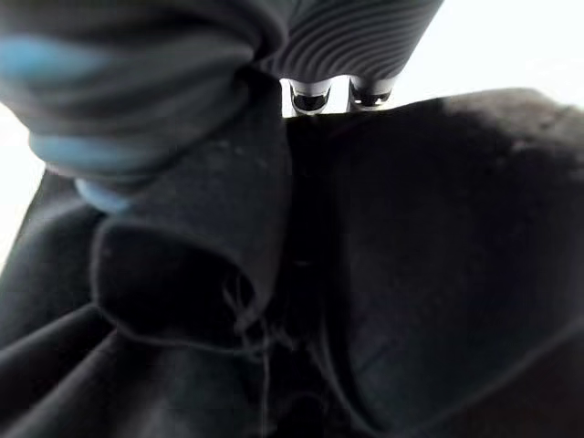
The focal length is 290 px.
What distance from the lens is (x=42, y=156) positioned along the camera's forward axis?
0.237 ft

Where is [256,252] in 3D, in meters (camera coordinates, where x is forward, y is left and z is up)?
(0.072, 0.005, -0.005)

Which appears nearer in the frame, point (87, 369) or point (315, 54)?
point (87, 369)

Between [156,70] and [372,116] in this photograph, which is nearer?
[156,70]

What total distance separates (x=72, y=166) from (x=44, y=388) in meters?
0.053

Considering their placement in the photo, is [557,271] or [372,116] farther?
[372,116]

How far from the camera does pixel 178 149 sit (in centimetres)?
7.5

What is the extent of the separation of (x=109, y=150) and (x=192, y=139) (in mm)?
20

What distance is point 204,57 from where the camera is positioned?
6.3 cm

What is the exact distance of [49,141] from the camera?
2.79 inches

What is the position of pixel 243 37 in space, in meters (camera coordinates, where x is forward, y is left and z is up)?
(0.064, 0.008, 0.044)

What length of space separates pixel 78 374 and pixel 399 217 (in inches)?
3.32

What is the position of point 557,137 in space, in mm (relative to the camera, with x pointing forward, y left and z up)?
(63, -62, 21)

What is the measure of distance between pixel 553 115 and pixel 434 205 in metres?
0.031

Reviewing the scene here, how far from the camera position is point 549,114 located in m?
0.065

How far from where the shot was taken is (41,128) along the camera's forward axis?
0.068 m

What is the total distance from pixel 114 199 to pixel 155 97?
32 mm

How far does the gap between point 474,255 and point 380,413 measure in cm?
4.3

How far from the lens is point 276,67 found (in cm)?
10.1

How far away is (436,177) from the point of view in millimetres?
77

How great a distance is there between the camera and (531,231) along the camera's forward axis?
63mm
